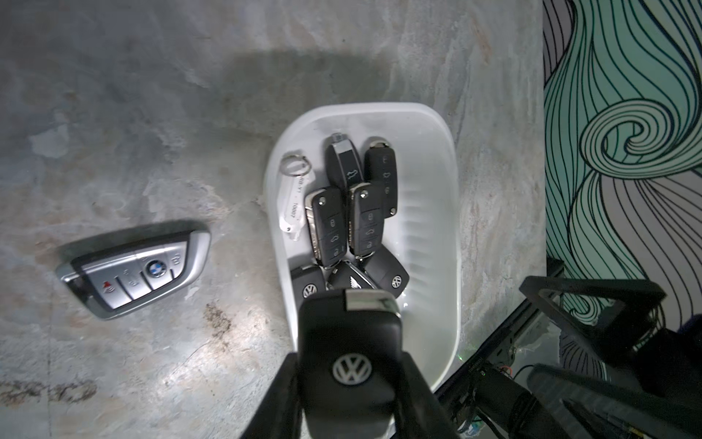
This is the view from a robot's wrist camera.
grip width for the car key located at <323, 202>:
32 millimetres.
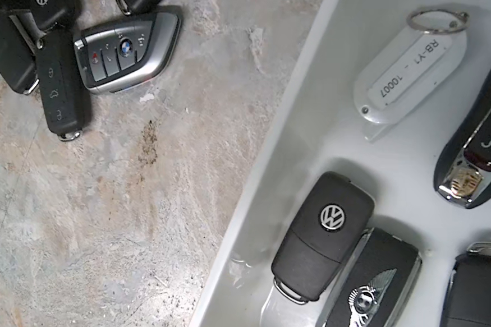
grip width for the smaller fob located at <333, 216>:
33 millimetres.
